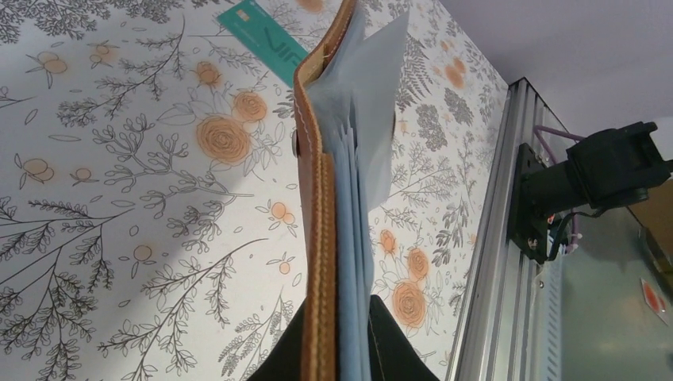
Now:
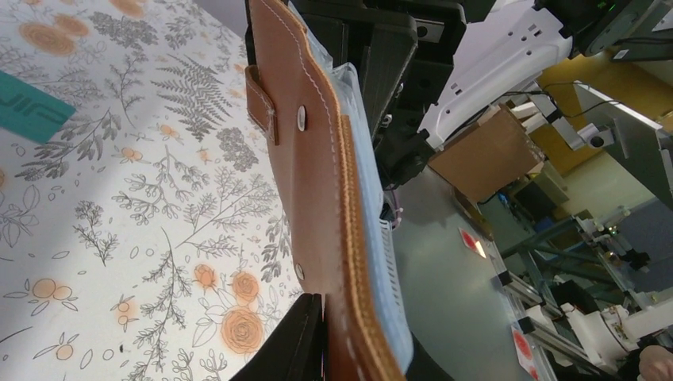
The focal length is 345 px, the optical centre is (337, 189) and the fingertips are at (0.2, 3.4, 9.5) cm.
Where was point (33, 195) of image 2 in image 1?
[281, 130]
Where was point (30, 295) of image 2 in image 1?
[270, 213]
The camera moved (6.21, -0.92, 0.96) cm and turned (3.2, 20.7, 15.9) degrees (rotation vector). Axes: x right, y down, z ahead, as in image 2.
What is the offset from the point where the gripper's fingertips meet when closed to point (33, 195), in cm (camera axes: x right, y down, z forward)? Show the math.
Same point in image 1: (281, 130)
Lens distortion: small
Without the rotation = (281, 130) rotated by (-3.2, -20.7, -15.9) degrees = (127, 181)
Shift in x = 127 − 33 = 94 px
Pixels from centre = 127 − 337 = -210 px
Depth = (focal length × move right − pixels from centre × move ahead) ÷ shift = (345 × 6.21 − (-210) × 0.96) ÷ 94 = (2142.45 − (-201.6)) ÷ 94 = 2344.05 ÷ 94 = 24.9 cm
Right of the camera ≈ -22.3 cm
Down from the camera ≈ 0.4 cm
From the fingertips = (right, down, depth) − fingertips = (-22.3, 0.4, 24.9) − (0.2, 3.4, 9.5) = (-22.5, -3.0, 15.4) cm
Between the fingers? no
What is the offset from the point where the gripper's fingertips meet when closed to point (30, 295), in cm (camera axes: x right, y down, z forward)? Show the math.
Same point in image 1: (270, 213)
Lens distortion: small
Without the rotation = (270, 213) rotated by (-3.2, -20.7, -15.9) degrees = (139, 277)
Shift in x = 139 − 30 = 109 px
Pixels from centre = 139 − 337 = -198 px
Depth = (focal length × move right − pixels from centre × move ahead) ÷ shift = (345 × 6.21 − (-198) × 0.96) ÷ 109 = (2142.45 − (-190.08)) ÷ 109 = 2332.53 ÷ 109 = 21.4 cm
Right of the camera ≈ -19.3 cm
Down from the camera ≈ 6.7 cm
From the fingertips = (right, down, depth) − fingertips = (-19.3, 6.7, 21.4) − (0.2, 3.4, 9.5) = (-19.5, 3.3, 11.9) cm
Between the fingers? no
